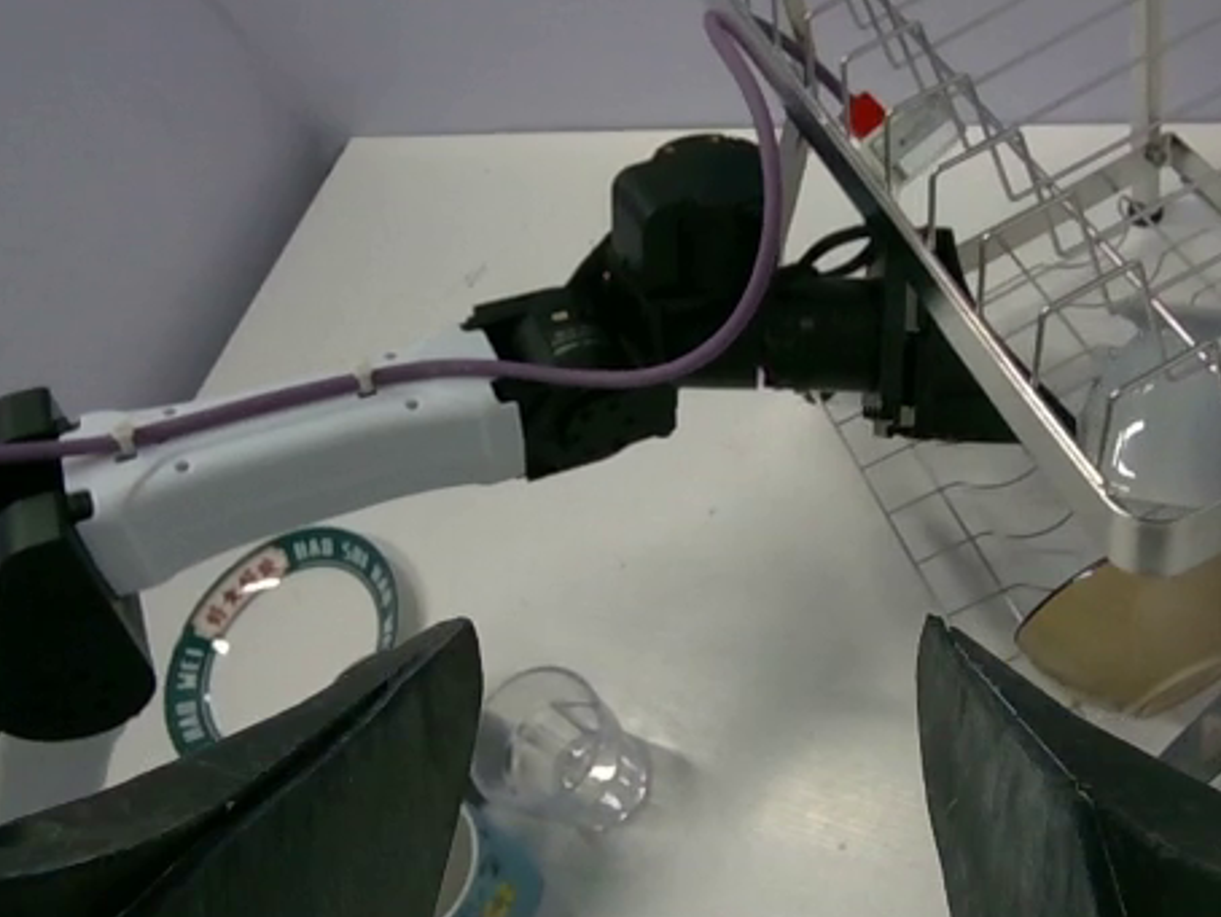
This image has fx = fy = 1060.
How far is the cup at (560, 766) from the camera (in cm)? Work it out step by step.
Actual size ≈ 8.3 cm
Opposite edges: (547, 815), (584, 680)
Apparent size = √((584 − 547)² + (815 − 680)²) = 140 px
Distance = focal length × actual size ÷ apparent size = 1060 × 8.3 ÷ 140 = 62.8 cm
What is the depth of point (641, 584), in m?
0.721
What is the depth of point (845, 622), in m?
0.660
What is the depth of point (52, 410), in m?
0.434
